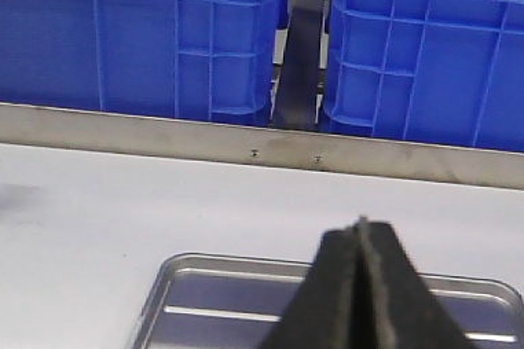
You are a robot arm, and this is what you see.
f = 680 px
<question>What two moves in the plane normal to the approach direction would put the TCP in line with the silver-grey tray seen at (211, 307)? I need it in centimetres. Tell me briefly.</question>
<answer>Shift 8.8 cm to the left and 19.9 cm down.</answer>
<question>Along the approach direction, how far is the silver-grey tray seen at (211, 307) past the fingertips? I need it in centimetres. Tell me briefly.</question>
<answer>Estimated 24.6 cm.</answer>
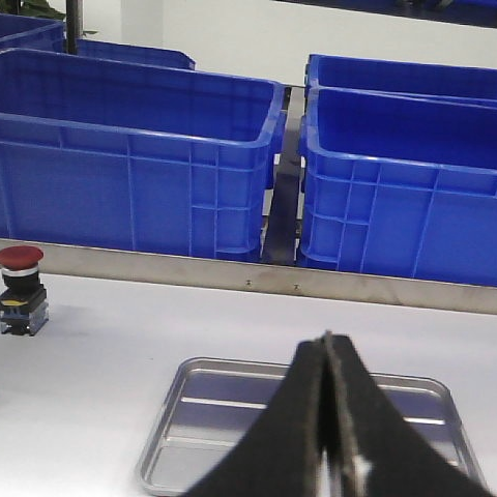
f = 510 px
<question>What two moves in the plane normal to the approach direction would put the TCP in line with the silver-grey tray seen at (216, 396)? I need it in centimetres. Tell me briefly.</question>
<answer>Shift 8.6 cm to the left and 19.9 cm down.</answer>
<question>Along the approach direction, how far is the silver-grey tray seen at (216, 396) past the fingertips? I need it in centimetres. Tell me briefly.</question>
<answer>Estimated 25.0 cm.</answer>
